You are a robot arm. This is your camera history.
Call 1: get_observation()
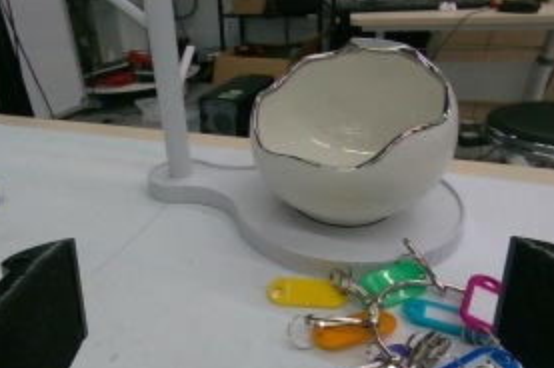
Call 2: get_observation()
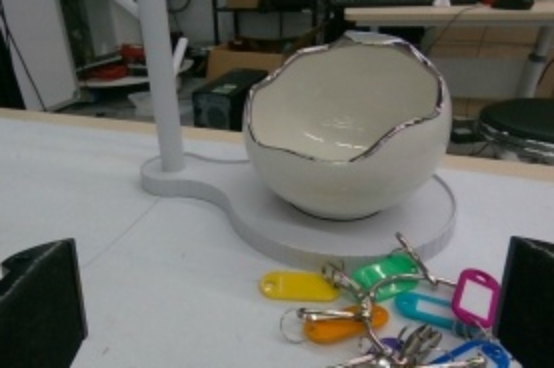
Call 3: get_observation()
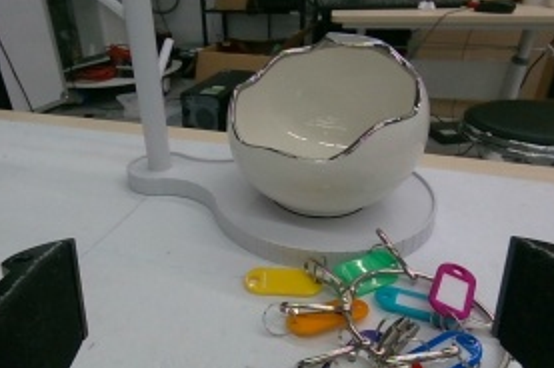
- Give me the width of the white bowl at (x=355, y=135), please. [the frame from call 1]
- Approx. 123 mm.
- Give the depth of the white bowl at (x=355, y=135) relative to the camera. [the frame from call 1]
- Approx. 332 mm.
